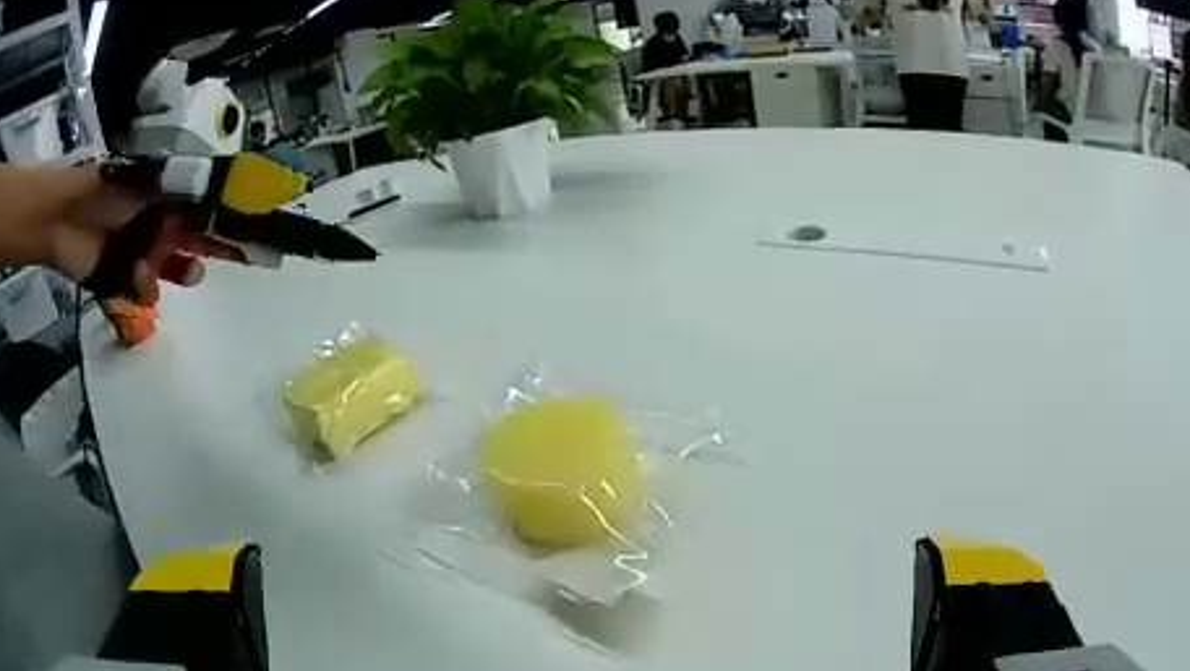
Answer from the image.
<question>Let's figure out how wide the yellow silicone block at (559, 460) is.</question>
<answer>0.070 m.</answer>
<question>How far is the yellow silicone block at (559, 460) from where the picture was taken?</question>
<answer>0.252 m.</answer>
